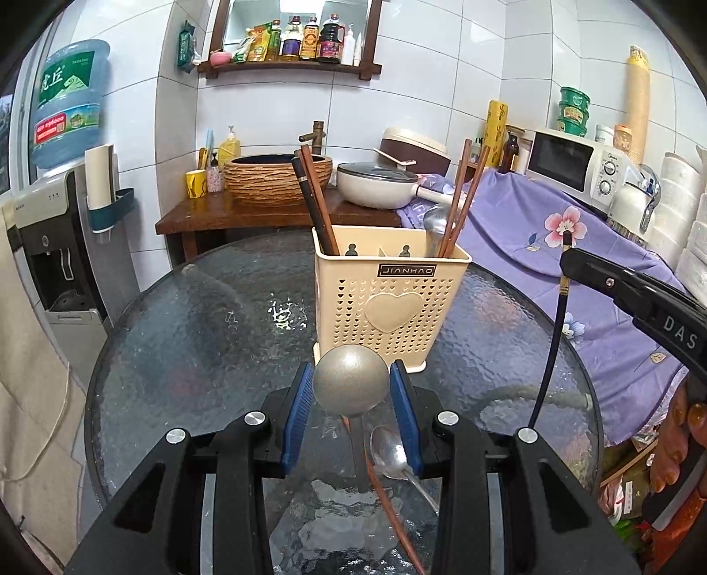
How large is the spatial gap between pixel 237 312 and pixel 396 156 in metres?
0.879

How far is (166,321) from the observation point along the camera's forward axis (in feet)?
1.106

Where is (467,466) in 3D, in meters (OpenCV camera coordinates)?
(0.030, 0.044, 0.056)

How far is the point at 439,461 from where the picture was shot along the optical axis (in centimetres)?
6.4

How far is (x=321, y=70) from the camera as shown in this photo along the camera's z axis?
85.1cm

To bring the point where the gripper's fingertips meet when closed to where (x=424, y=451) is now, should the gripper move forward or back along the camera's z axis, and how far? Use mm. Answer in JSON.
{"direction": "back", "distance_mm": 63}

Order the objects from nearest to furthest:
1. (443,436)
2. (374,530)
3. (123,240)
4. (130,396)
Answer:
1. (443,436)
2. (374,530)
3. (130,396)
4. (123,240)

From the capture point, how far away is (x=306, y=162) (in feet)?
0.743

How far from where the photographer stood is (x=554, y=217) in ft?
2.321

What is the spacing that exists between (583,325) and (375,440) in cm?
68.3

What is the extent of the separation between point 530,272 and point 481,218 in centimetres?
24.6

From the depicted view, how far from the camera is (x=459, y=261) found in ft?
0.749

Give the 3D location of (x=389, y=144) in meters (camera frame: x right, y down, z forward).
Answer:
(0.145, -0.613, 0.959)

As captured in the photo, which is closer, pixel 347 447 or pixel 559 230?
pixel 347 447

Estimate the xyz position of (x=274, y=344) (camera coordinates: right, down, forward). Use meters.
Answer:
(-0.101, 0.061, 0.334)

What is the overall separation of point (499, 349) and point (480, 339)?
3.4 centimetres

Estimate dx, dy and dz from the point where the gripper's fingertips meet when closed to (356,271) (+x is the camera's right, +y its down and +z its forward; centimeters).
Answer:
(0.3, -5.6, 8.6)

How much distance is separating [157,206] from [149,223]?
2.79 inches

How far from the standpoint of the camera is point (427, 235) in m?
0.285

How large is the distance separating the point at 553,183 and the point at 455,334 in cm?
89.6

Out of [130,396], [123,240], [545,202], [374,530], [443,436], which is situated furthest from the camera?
[545,202]

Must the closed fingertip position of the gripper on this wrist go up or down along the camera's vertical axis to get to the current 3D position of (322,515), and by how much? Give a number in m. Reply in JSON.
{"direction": "down", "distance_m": 0.147}

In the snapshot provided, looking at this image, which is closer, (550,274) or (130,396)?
(130,396)

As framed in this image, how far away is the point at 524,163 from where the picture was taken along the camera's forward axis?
2.957 feet

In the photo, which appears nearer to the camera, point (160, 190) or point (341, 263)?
point (341, 263)

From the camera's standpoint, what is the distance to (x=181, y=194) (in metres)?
0.837

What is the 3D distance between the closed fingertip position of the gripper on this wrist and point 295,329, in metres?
0.245
